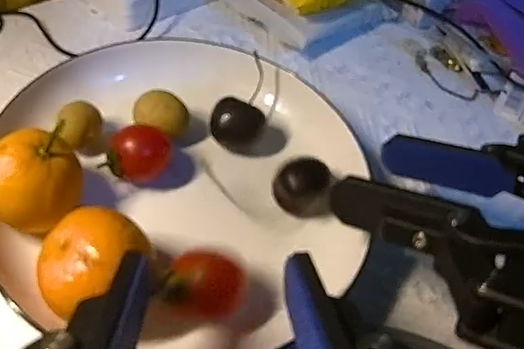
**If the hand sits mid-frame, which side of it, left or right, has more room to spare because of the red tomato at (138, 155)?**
right

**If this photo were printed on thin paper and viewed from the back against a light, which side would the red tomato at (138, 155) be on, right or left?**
right

